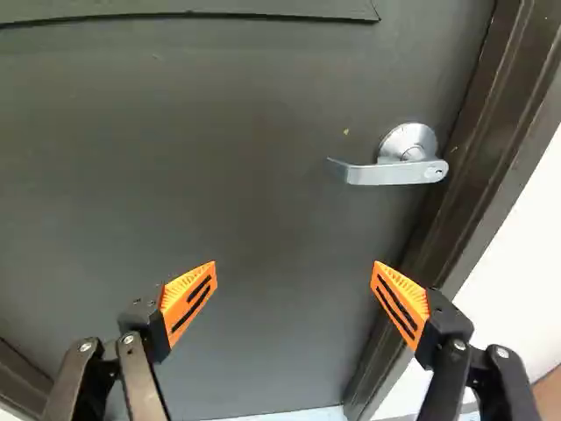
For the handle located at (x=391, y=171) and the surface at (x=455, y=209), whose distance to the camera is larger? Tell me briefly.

I think the surface at (x=455, y=209).

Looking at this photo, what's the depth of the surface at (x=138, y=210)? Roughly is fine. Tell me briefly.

That's 0.31 metres.

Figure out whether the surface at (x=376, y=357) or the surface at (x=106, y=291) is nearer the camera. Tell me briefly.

Looks like the surface at (x=106, y=291).

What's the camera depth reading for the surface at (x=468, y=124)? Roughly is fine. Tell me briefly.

Around 0.27 metres.

